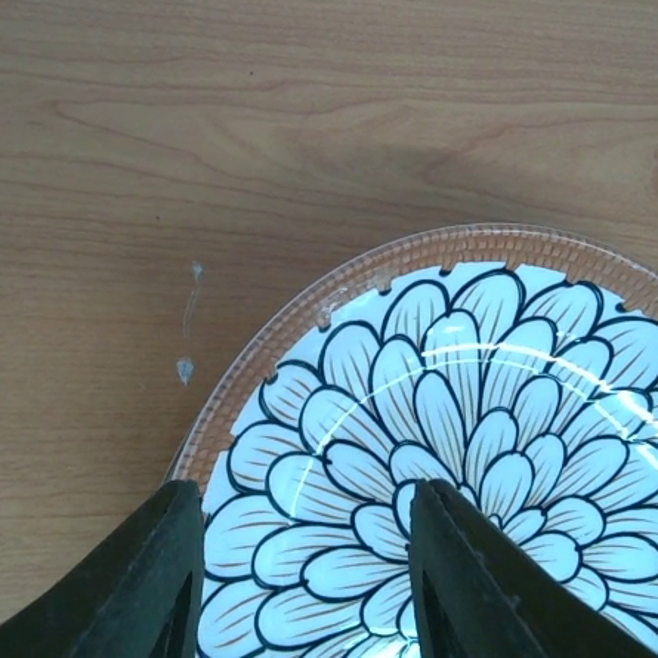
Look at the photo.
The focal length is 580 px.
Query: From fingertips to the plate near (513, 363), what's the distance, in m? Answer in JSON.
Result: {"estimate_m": 0.124}
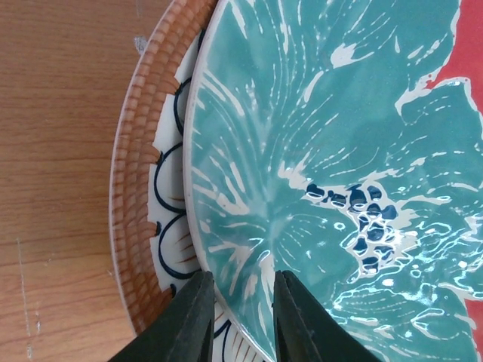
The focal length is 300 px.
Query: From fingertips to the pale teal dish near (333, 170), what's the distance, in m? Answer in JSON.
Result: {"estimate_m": 0.054}
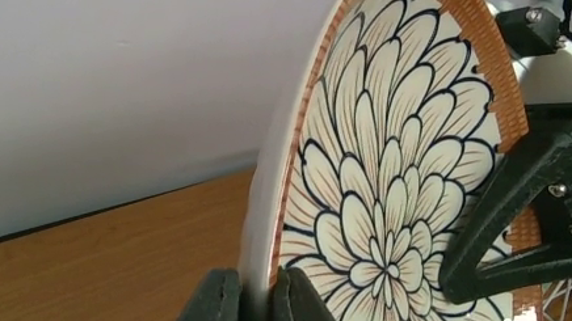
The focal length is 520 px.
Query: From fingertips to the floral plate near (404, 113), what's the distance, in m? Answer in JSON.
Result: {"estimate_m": 0.111}
